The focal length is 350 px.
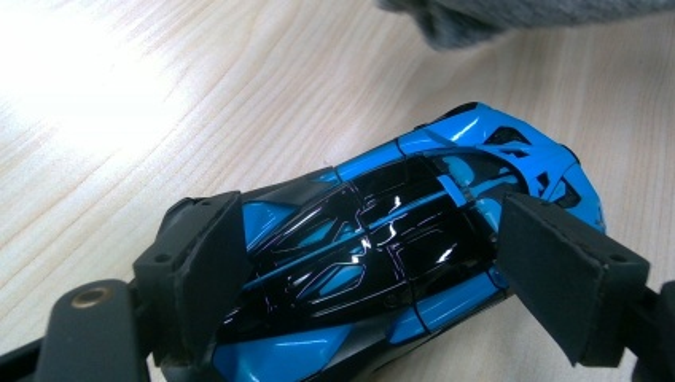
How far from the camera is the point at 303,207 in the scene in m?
0.11

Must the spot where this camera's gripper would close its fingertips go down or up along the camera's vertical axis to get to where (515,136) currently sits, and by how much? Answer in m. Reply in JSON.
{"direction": "up", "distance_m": 0.028}

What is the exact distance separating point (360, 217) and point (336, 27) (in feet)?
0.46

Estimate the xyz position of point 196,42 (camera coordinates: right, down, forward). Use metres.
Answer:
(-0.080, -0.085, 0.195)

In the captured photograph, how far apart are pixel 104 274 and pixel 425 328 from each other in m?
0.12

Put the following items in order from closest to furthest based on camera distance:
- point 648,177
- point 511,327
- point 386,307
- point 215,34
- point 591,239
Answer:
point 591,239 < point 386,307 < point 511,327 < point 648,177 < point 215,34

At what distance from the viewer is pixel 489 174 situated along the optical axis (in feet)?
0.39

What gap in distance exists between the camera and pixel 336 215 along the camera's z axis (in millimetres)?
106

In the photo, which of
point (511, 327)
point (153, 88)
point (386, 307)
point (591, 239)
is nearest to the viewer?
point (591, 239)

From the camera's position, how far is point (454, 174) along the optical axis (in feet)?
0.38

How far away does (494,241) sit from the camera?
0.10 m

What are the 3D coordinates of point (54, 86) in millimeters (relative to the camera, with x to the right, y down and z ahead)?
(-147, -55, 178)

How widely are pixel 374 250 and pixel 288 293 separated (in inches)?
1.06

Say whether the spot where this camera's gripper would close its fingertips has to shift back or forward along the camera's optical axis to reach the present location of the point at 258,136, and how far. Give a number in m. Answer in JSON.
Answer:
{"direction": "forward", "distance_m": 0.047}

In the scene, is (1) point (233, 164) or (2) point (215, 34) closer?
(1) point (233, 164)

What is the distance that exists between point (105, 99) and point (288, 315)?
0.504 ft

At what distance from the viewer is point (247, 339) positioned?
8.6cm

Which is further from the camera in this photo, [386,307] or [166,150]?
[166,150]

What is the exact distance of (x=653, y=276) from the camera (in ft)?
0.39

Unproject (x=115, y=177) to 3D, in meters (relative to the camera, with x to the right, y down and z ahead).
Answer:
(-0.097, -0.006, 0.150)

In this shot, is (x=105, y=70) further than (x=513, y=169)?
Yes

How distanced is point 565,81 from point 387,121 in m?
0.10

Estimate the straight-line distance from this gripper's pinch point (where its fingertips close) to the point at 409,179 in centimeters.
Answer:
1.8

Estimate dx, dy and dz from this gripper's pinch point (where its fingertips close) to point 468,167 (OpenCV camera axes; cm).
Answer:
(3.6, -1.6, 0.5)

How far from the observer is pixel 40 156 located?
0.16 meters

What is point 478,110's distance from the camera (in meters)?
0.13
